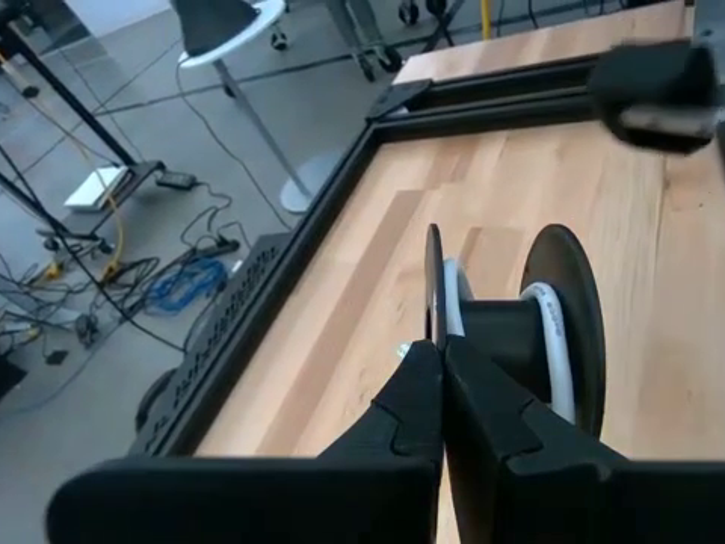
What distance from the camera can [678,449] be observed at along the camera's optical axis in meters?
0.216

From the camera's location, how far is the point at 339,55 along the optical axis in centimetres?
284.2

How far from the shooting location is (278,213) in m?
2.007

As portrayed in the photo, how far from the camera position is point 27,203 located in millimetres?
2441

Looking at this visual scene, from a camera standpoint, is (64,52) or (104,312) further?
(64,52)

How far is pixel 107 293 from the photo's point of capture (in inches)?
85.52

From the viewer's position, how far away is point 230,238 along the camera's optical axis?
80.36 inches

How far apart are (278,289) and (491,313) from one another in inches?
12.13

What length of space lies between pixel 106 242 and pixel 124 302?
53.2cm

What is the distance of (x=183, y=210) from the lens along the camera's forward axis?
2.393 m

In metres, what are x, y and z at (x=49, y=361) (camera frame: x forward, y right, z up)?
(2.028, -1.246, -0.360)

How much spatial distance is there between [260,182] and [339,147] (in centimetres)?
40.7

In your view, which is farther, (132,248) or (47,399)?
(132,248)

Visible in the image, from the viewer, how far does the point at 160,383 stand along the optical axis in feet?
5.315

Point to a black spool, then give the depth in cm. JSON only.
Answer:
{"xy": [538, 340], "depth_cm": 11.8}

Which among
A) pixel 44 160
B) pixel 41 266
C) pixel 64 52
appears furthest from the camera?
pixel 64 52

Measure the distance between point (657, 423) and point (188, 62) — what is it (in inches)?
66.48

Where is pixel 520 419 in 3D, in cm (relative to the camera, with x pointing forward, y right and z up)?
(6.5, 2.2, -2.0)
